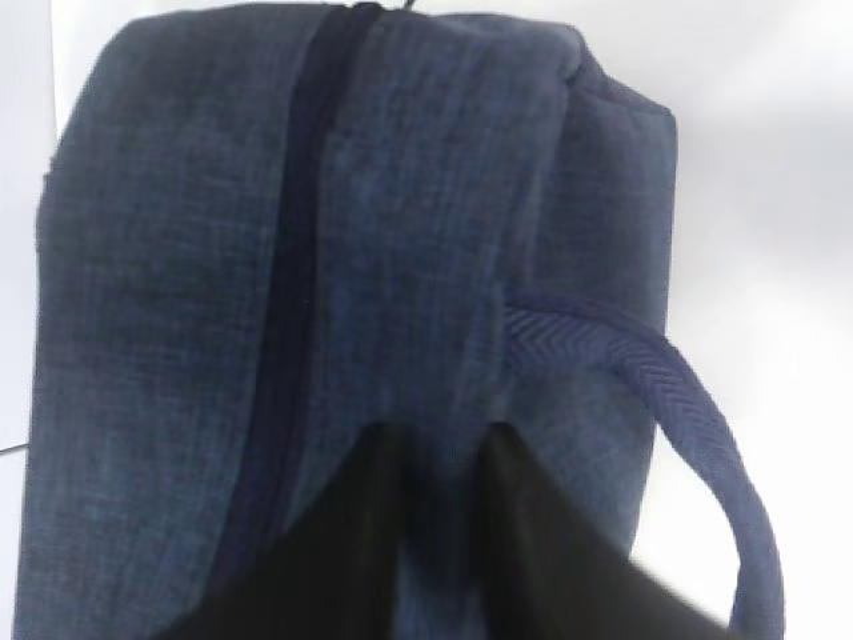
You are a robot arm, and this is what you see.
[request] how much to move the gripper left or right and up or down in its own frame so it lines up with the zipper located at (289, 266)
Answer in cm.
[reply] 2.7 to the left / 3.8 up
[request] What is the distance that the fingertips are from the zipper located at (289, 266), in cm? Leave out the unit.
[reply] 4.7
